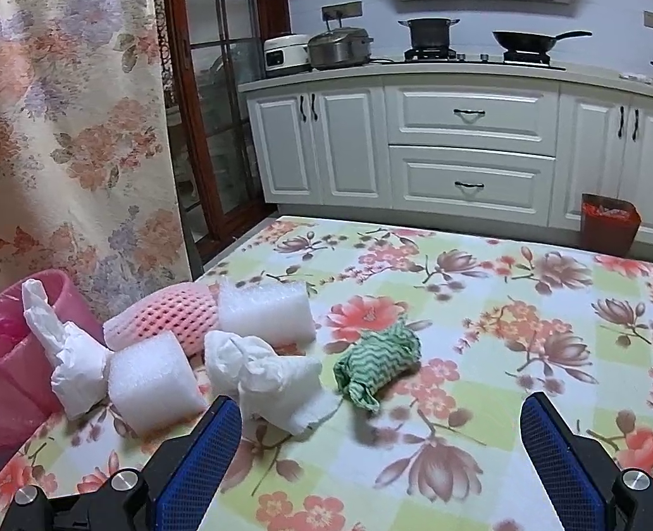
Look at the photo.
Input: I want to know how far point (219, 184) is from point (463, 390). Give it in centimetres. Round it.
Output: Approx. 211 centimeters.
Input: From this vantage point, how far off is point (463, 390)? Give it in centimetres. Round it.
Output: Approx. 28 centimeters.
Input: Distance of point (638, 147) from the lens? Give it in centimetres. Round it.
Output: Approx. 114 centimeters.
